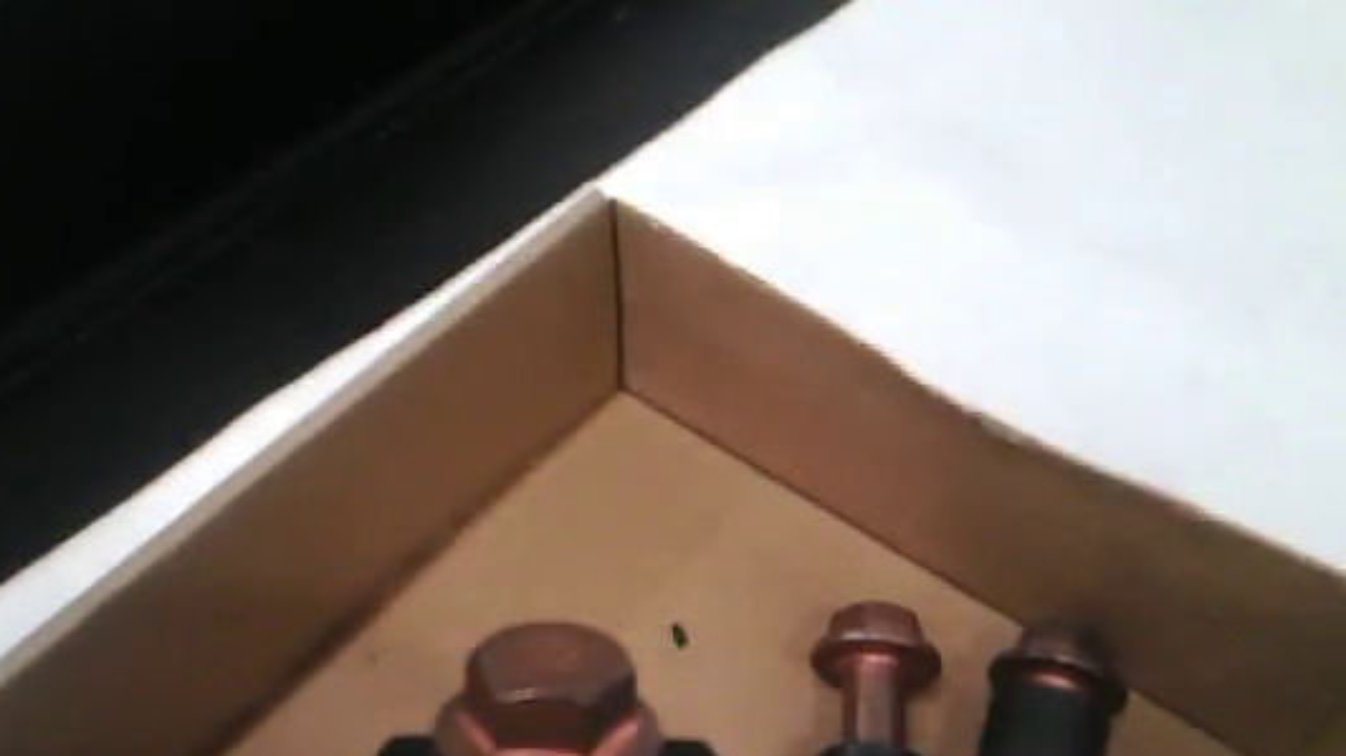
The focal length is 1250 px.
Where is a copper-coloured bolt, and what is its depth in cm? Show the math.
Pixel: (876, 658)
Edges: (818, 646), (914, 692)
Size in the image = sqrt((914 - 818)^2 + (692 - 646)^2) = 106 px
True size: about 1.6 cm
Depth = focal length * true size / size in the image = 1250 * 1.6 / 106 = 18.9 cm
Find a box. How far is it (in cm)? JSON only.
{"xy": [628, 443], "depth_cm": 24.6}
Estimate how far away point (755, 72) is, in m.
0.315
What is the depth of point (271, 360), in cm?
27.5
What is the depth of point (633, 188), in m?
0.292
